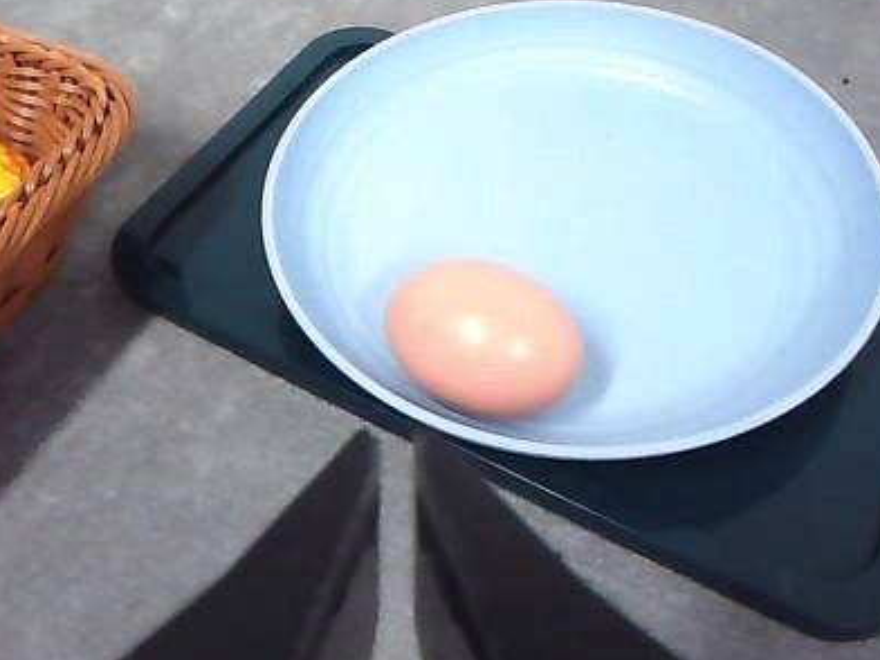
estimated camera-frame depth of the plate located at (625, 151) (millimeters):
369
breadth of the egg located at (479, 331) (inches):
2.2
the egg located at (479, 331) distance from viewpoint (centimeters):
27.8
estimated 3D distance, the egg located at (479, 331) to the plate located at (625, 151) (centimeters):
12.2
